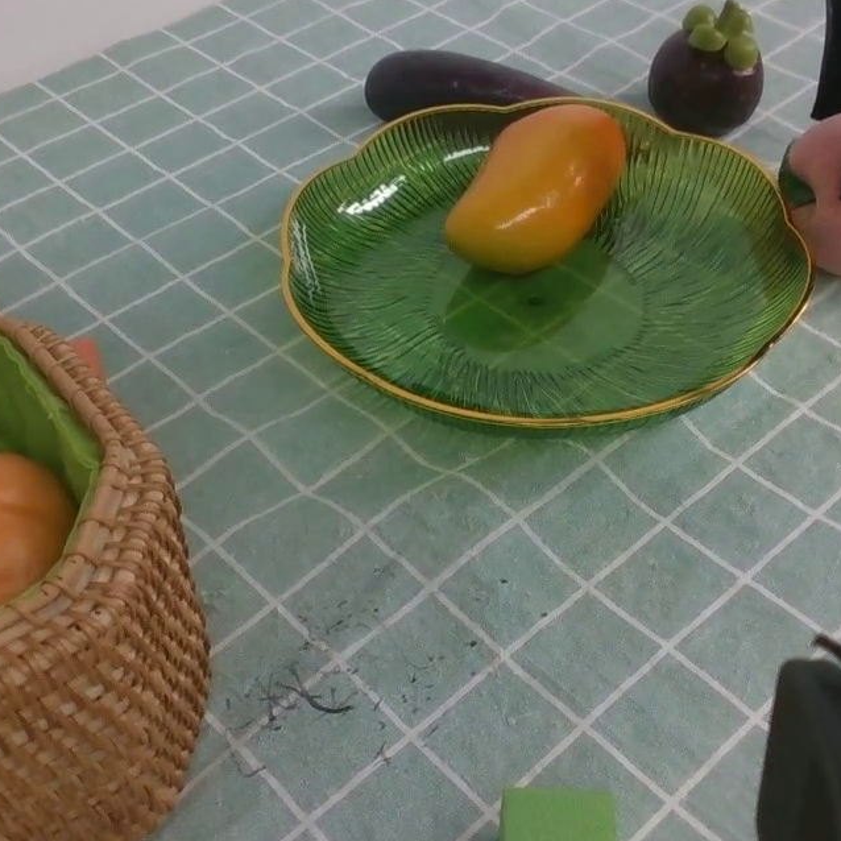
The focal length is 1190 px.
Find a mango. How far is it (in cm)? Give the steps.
Position in the image: (538, 194)
Edge pixels: (487, 156), (594, 222)
Apparent size = sqrt((594 - 487)**2 + (222 - 156)**2) = 126 px
Actual size ~ 5.8 cm
Depth = focal length * actual size / apparent size = 1190 * 5.8 / 126 = 54.8 cm
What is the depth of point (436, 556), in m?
0.449
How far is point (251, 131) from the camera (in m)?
0.662
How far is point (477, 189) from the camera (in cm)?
54.9
